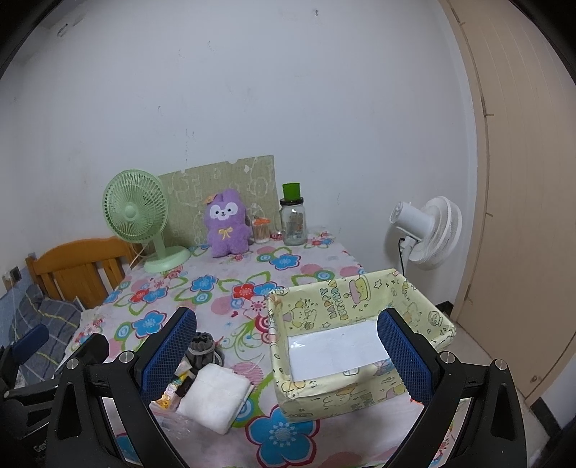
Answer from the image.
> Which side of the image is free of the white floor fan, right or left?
left
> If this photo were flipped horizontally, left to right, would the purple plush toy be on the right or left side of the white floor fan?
right
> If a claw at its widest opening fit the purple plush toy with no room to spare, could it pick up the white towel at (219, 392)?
yes
